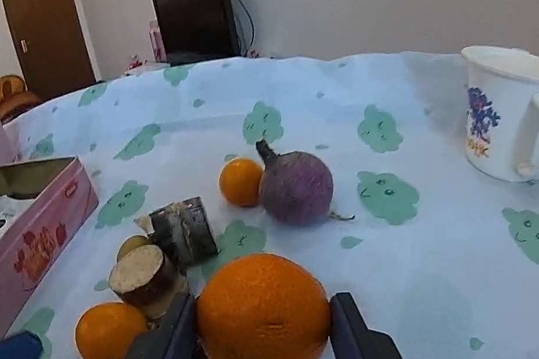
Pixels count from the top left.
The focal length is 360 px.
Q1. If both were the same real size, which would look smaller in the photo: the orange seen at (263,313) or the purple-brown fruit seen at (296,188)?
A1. The purple-brown fruit.

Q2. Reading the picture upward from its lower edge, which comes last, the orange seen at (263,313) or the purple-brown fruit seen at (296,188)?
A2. The purple-brown fruit.

